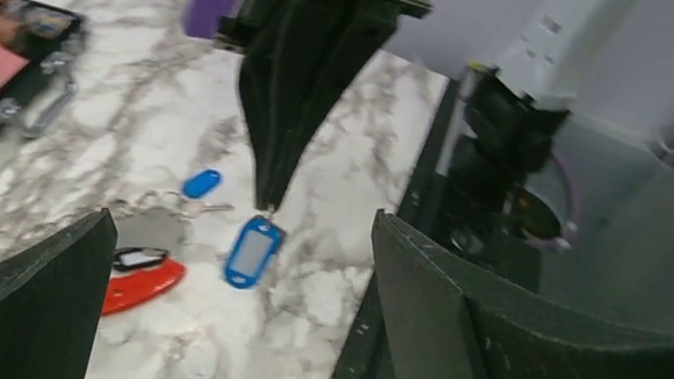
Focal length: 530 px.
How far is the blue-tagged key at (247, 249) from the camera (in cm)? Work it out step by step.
True span ≈ 2.3 cm
Edge pixels: (235, 241), (269, 264)
Span in the image = √((269 − 235)² + (264 − 241)²) = 41 px
Distance from the camera = focal length × true span ÷ span in the image = 530 × 2.3 ÷ 41 = 29.7 cm
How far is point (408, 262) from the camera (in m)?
0.117
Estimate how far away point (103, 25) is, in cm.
70.7
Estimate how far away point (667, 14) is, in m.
0.669
